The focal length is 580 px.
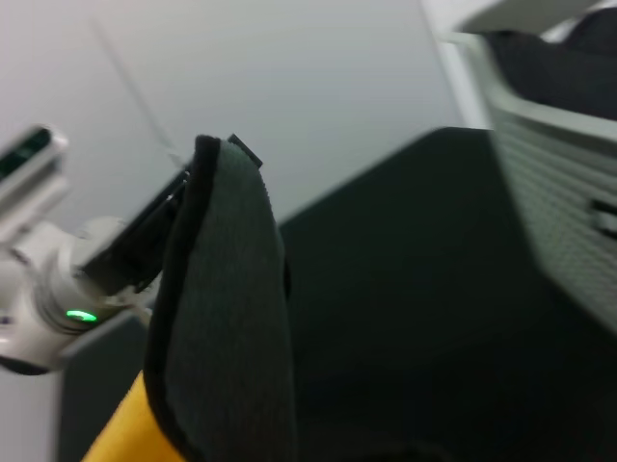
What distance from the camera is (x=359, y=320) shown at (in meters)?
0.488

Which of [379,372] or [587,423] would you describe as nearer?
[587,423]

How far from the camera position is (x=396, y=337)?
0.448m

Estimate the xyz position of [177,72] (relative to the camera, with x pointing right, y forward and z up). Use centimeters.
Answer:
(-15.8, 67.5, 18.4)

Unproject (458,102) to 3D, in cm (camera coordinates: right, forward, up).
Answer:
(19.5, 79.7, 17.7)

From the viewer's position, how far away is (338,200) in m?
0.743

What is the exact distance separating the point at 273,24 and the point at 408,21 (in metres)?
0.177

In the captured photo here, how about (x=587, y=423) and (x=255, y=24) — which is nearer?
(x=587, y=423)

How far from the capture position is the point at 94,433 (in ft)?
1.674

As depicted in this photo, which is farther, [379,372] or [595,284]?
[379,372]

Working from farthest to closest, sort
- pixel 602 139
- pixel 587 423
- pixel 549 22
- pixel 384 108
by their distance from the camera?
pixel 384 108 → pixel 549 22 → pixel 587 423 → pixel 602 139

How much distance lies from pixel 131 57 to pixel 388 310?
41.0cm

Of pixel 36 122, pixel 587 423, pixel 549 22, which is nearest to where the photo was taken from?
pixel 587 423

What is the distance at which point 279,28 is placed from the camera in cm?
69.8

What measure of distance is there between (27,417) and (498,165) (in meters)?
0.619

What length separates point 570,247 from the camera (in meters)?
0.356

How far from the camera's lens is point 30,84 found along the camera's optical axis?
2.068 ft

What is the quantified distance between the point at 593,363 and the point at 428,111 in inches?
19.73

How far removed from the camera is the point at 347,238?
0.635 m

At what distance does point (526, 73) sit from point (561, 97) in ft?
0.122

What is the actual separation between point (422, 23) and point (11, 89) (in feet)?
1.610

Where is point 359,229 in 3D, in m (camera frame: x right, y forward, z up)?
(0.049, 0.643, 0.003)

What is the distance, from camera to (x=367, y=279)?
540 millimetres
